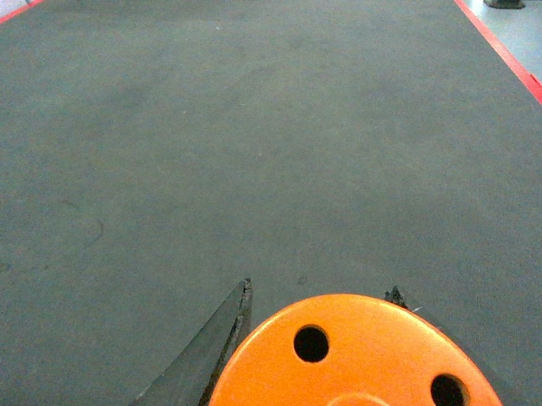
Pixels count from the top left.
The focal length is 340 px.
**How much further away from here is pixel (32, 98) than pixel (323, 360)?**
22.1 inches

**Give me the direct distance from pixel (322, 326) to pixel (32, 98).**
30.0 inches

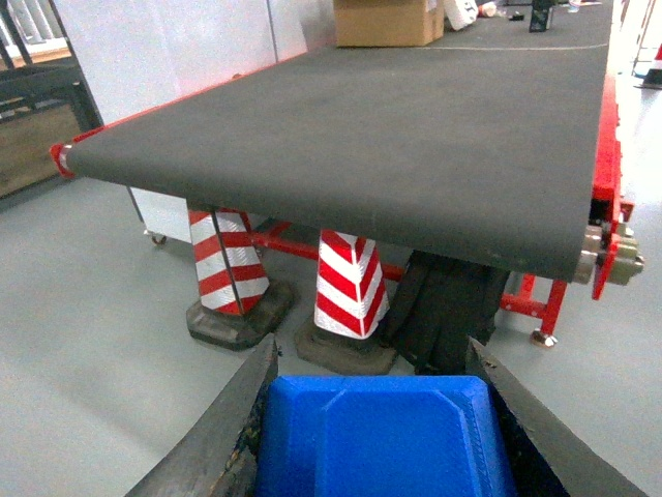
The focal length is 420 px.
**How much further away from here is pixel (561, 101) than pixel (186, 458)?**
38.0 inches

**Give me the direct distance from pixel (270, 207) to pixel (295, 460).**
30.3 inches

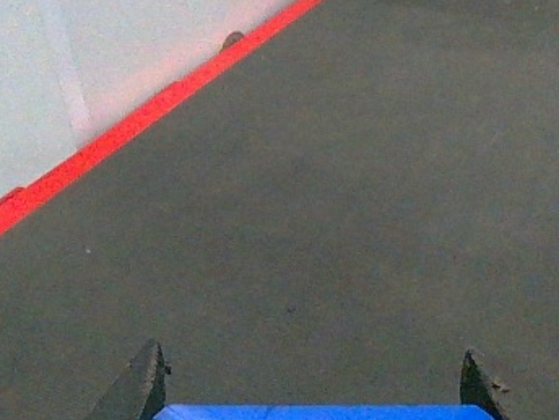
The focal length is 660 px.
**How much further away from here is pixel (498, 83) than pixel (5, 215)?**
6.0 inches

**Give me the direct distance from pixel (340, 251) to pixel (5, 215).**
12.2 inches

